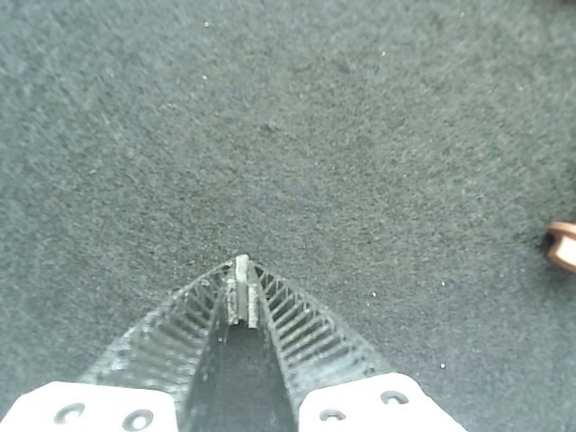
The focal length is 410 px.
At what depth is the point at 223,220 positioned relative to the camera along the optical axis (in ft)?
0.46

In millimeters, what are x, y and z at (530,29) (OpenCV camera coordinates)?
(82, -58, 133)

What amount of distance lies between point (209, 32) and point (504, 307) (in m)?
0.14

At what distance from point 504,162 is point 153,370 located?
0.12 meters

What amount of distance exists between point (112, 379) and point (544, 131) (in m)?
0.14

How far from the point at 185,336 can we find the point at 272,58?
0.297ft

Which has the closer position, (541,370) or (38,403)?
(38,403)

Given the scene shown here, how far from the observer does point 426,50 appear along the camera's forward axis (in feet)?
0.44

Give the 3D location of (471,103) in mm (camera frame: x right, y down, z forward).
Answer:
(63, -34, 136)

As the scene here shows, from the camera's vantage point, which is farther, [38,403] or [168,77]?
[168,77]

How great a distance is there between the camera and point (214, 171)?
13.8 centimetres

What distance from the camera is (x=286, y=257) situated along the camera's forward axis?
0.14 metres

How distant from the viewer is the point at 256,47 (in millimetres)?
135

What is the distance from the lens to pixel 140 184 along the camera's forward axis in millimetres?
139

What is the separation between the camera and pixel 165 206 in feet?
0.46

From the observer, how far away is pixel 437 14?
13.4 cm

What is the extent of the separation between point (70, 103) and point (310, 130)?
0.08 m

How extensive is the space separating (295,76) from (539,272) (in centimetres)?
10.6

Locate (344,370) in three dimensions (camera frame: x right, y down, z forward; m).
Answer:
(0.013, 0.033, 0.083)

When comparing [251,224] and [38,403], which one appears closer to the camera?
[38,403]

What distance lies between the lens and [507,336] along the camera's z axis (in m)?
0.14
